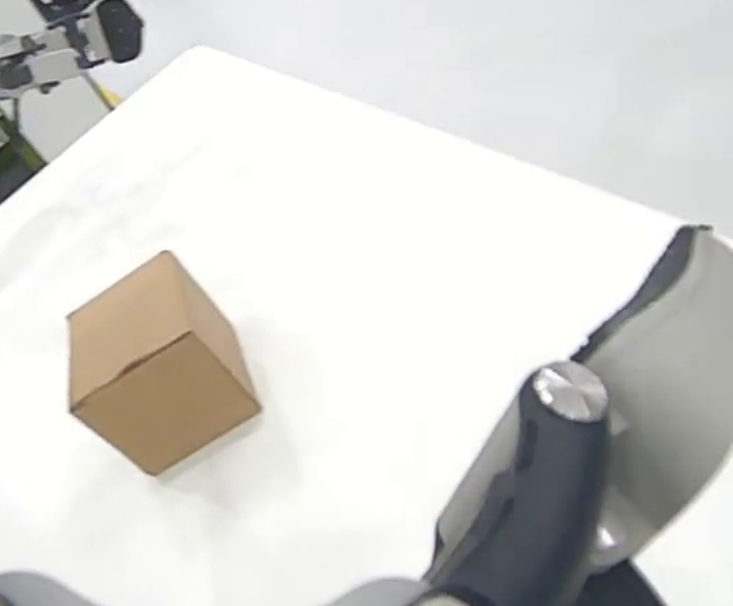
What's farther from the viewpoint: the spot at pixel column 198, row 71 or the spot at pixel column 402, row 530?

The spot at pixel column 198, row 71.

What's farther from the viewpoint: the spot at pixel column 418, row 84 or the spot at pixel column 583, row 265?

The spot at pixel column 418, row 84.

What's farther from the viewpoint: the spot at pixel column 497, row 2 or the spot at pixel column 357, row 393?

The spot at pixel column 497, row 2.

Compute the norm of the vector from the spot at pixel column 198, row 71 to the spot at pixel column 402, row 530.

0.610m.

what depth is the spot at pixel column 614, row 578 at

0.093m.

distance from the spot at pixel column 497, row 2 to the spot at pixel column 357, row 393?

1.698m.

